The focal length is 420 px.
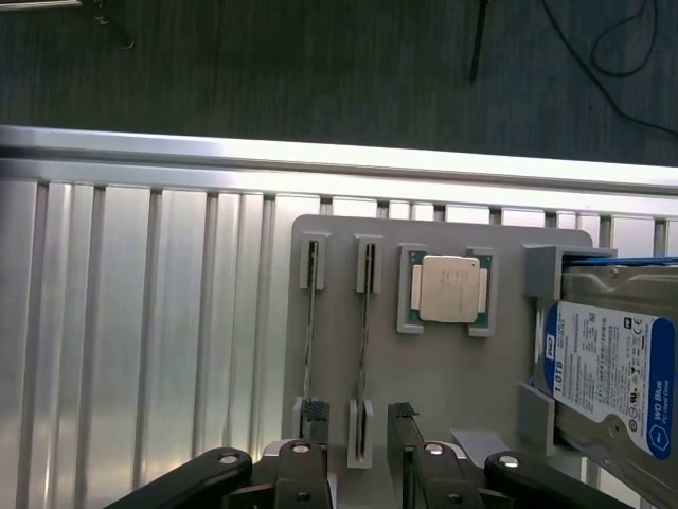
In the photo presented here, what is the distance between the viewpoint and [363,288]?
0.26 meters

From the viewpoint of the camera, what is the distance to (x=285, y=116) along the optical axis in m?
1.13

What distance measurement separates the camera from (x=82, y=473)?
0.942 feet

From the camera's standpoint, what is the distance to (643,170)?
297 millimetres

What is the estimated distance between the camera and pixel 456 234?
11.29 inches

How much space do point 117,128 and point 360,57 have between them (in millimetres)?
691

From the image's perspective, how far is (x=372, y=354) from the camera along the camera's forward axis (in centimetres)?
28.2

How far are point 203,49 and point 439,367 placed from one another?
1156mm

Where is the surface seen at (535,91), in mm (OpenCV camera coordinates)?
(556, -472, 1164)

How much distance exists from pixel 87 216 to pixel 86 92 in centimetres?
106.0

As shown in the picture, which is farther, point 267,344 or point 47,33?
point 47,33

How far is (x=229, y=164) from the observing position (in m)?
0.30

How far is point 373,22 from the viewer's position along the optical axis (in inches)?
45.38

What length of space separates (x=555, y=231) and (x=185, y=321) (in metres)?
0.27

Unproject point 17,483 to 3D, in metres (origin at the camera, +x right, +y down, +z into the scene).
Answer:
(-0.222, 0.155, 0.286)

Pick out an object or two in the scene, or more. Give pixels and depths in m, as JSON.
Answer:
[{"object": "blue-labelled hard drive", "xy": [614, 372], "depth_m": 0.199}, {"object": "grey tray", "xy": [445, 381], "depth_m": 0.282}, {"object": "square silver processor", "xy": [451, 288], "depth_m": 0.271}]
